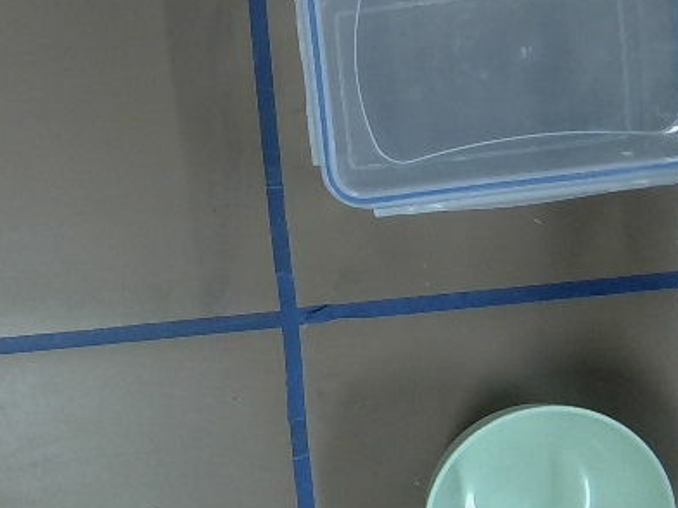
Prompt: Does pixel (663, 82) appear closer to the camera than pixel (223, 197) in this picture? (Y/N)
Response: Y

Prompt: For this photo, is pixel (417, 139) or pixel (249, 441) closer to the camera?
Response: pixel (417, 139)

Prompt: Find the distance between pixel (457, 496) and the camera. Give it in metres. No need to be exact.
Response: 0.48

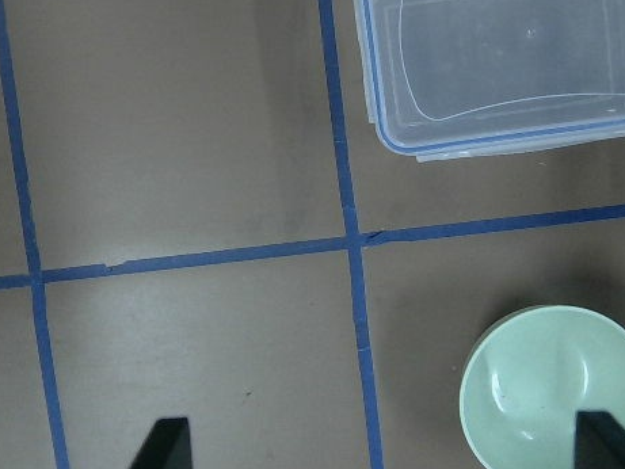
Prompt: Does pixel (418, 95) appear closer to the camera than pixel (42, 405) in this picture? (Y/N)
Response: Y

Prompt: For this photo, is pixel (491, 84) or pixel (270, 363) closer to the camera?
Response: pixel (491, 84)

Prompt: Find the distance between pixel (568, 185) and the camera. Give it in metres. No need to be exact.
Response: 0.47

